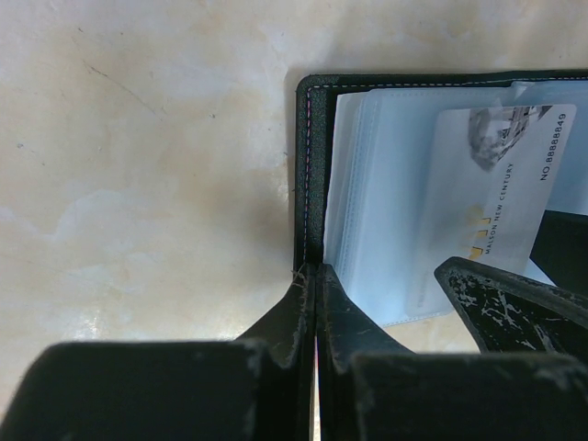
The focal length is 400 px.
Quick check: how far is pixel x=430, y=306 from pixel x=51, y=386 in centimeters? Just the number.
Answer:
15.2
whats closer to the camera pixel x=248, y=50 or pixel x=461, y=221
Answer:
pixel x=248, y=50
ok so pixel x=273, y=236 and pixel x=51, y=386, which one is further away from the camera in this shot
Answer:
pixel x=273, y=236
